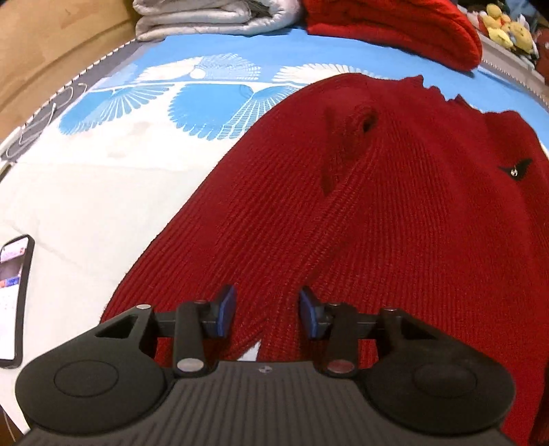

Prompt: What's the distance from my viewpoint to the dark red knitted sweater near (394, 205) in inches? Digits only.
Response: 6.6

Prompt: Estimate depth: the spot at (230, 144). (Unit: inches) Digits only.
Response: 11.1

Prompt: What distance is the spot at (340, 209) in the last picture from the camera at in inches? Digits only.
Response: 6.3

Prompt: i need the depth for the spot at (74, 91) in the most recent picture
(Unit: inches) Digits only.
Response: 17.9

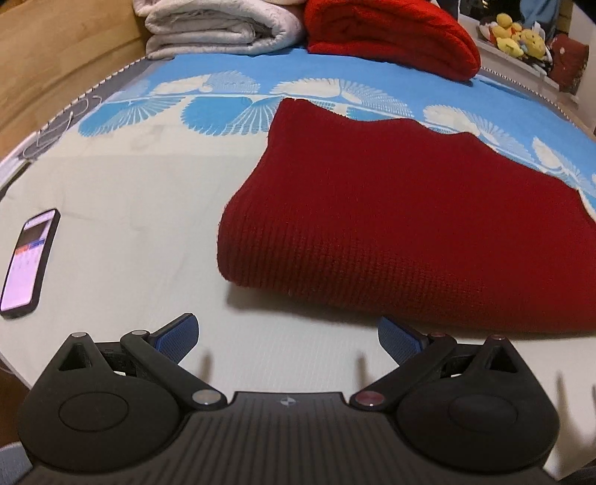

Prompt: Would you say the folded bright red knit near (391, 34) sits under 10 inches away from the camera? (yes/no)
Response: No

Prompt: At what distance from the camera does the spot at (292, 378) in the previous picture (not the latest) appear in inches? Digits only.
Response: 2.2

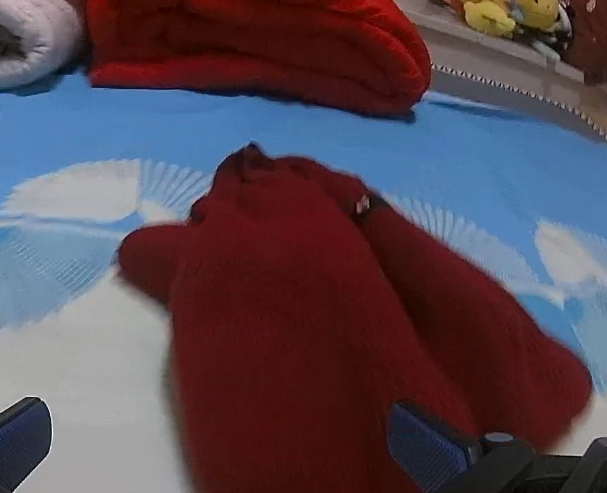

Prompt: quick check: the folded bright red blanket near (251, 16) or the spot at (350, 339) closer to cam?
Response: spot at (350, 339)

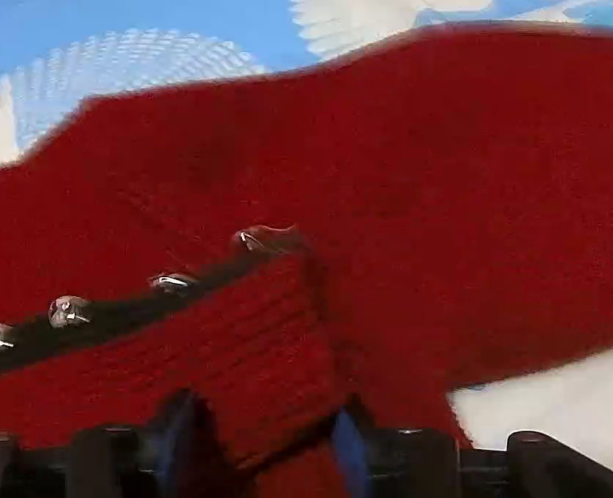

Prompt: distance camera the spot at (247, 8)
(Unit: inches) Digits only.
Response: 14.6

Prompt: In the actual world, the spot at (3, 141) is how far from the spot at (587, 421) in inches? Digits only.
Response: 15.2

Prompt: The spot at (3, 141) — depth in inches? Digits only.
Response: 13.5

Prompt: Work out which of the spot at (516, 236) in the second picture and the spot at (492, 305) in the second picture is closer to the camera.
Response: spot at (492, 305) in the second picture

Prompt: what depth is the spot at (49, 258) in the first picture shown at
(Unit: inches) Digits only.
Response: 8.0

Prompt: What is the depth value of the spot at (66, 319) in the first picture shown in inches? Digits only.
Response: 6.7

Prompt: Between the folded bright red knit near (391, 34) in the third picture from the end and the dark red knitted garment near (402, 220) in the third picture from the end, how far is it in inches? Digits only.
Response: 30.3

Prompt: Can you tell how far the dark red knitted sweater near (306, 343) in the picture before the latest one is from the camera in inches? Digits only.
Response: 11.4

